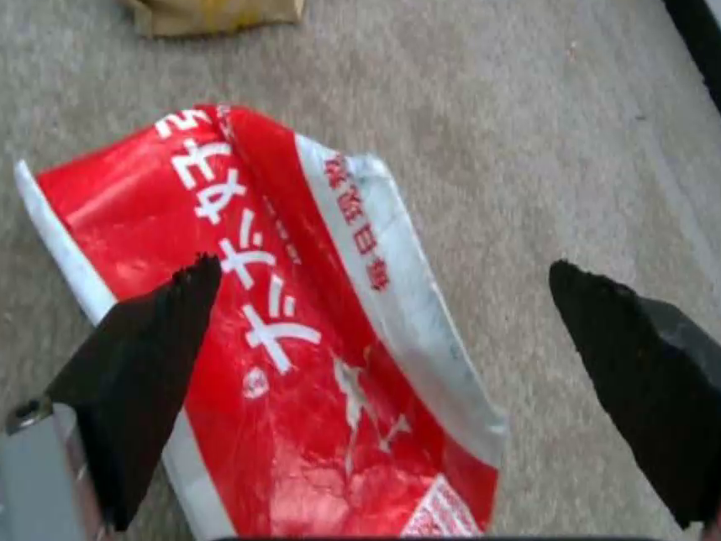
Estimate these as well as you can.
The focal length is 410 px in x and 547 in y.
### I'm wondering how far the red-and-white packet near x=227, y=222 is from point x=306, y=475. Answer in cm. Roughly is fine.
8 cm

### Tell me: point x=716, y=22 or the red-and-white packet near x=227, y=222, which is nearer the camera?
the red-and-white packet near x=227, y=222

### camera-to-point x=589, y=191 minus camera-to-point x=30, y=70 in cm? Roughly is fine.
22 cm

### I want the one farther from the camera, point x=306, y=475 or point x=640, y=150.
point x=640, y=150

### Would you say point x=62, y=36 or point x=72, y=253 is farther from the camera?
point x=62, y=36

